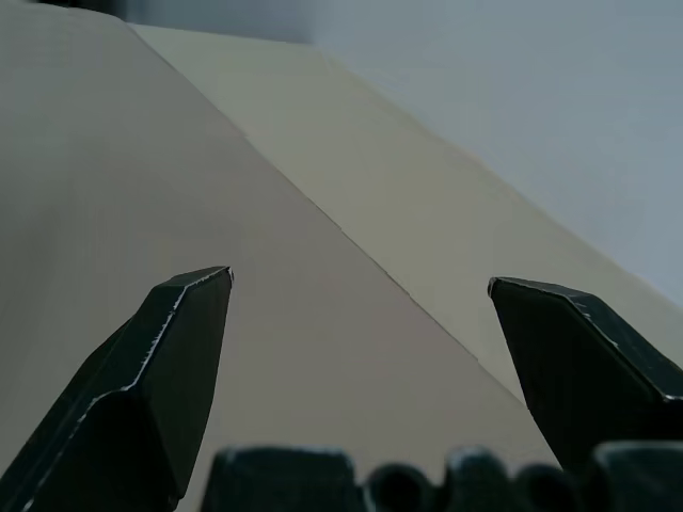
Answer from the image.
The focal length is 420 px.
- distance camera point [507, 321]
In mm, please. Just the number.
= 95
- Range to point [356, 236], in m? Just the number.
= 0.399
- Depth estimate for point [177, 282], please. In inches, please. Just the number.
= 3.2
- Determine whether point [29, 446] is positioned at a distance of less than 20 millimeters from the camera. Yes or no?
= no
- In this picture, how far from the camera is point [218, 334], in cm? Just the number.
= 9.2
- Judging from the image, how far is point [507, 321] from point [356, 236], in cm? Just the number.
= 30.6
